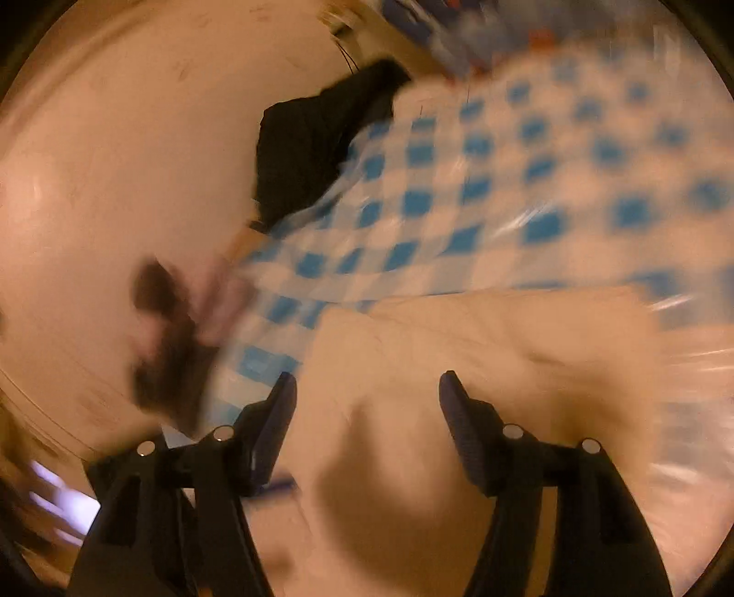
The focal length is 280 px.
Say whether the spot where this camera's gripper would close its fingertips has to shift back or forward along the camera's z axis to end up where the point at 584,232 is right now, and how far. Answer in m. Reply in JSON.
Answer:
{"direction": "forward", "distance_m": 0.050}

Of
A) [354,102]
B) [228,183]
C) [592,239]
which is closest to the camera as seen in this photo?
[592,239]

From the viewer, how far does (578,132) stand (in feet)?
0.802

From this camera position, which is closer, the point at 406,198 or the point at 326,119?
the point at 406,198

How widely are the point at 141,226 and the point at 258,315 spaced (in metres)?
0.480

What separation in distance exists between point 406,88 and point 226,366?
2.478ft

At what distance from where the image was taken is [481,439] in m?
0.077

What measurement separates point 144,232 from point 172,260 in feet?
0.403

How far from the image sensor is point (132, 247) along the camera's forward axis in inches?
21.60

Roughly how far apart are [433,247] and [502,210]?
0.101 metres

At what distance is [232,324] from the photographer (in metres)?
0.476

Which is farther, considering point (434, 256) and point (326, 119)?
point (326, 119)

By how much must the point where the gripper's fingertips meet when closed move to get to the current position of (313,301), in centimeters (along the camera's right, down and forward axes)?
(-9.7, -4.7, 35.3)

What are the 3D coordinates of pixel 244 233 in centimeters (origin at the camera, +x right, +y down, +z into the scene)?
(-34.9, -20.4, 71.8)

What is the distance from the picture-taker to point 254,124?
728 millimetres

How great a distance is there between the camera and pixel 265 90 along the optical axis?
2.413ft

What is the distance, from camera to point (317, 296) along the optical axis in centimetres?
48.5

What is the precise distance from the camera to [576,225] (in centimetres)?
18.9

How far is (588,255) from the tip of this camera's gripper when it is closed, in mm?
189

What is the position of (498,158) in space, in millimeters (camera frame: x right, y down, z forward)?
(196, -225, 354)

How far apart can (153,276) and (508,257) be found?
593 mm

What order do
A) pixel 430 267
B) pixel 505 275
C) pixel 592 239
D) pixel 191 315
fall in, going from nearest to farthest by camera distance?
pixel 592 239, pixel 505 275, pixel 430 267, pixel 191 315

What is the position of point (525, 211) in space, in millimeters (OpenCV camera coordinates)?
(163, -100, 252)

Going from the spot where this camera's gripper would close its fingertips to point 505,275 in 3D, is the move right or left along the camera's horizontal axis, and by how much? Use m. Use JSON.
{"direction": "right", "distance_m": 0.118}

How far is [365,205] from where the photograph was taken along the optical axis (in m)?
0.521

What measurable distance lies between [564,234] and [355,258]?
1.116ft
